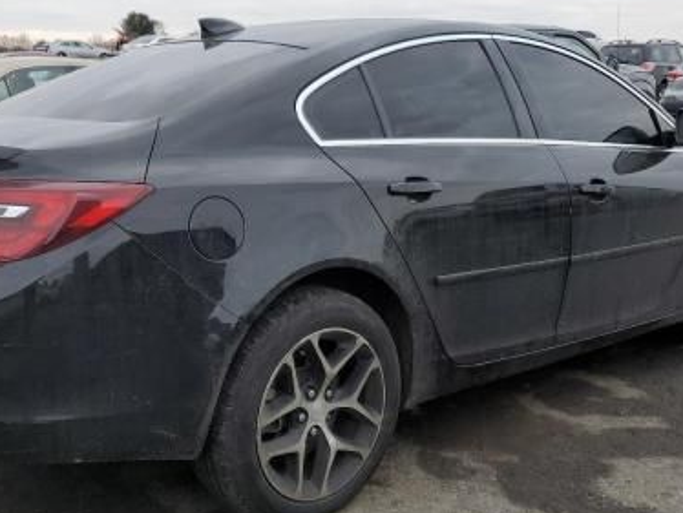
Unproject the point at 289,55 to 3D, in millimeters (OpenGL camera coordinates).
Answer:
(-175, 674, -3333)

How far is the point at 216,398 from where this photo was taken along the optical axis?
2.79 meters

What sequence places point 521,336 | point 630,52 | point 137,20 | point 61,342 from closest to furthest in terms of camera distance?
1. point 61,342
2. point 521,336
3. point 630,52
4. point 137,20

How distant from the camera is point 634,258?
4.20m

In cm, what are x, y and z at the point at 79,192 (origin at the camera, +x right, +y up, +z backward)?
(-69, 17, -259)

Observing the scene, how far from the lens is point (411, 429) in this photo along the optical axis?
394cm

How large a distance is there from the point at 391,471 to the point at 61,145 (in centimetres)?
164

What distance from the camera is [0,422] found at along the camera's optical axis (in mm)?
2540

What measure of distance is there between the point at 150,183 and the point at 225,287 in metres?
0.35

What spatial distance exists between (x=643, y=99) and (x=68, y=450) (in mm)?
3073

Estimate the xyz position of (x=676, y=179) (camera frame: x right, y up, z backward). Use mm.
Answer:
(1448, 334, -4473)

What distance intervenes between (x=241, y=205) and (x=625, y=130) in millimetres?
2179

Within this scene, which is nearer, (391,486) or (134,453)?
(134,453)

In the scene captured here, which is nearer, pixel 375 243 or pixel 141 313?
pixel 141 313

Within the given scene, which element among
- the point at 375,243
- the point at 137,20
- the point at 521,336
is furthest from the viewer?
the point at 137,20

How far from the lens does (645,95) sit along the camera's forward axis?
4.57 meters

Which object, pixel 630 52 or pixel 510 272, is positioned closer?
pixel 510 272

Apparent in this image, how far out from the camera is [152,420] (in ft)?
8.84

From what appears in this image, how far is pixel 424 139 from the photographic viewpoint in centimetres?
345

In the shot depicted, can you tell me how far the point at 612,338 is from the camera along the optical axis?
425 centimetres

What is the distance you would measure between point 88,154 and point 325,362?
96 cm

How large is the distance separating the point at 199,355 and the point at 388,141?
1045 millimetres

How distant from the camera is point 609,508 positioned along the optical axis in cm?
326
